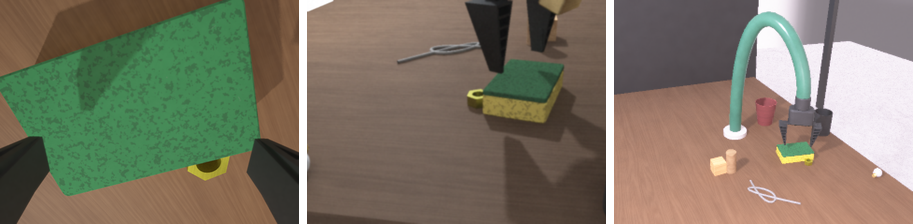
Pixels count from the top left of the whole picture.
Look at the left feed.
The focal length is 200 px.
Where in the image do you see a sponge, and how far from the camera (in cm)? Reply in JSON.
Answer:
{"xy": [142, 100], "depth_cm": 9.4}

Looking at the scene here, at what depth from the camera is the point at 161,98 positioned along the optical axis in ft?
0.306

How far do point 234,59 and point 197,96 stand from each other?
2.3 centimetres

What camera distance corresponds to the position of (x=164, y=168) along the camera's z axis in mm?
108

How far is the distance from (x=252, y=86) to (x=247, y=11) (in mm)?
47

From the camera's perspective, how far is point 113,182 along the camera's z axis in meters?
0.112

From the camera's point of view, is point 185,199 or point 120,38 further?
point 185,199

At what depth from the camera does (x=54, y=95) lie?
0.305ft

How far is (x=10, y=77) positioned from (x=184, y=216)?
0.520ft

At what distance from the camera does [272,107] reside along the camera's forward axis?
12.8 centimetres

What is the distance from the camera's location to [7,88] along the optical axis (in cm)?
9.2

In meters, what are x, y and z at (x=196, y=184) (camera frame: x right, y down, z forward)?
(0.036, 0.056, 0.152)

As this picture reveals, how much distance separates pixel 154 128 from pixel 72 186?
0.060 metres

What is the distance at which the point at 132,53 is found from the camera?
0.281 feet

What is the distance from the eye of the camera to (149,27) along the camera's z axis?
3.22 inches

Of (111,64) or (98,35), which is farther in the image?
(98,35)

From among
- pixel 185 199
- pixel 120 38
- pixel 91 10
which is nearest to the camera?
pixel 120 38

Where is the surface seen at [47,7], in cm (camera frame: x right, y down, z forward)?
(-5.6, -5.7, 10.7)
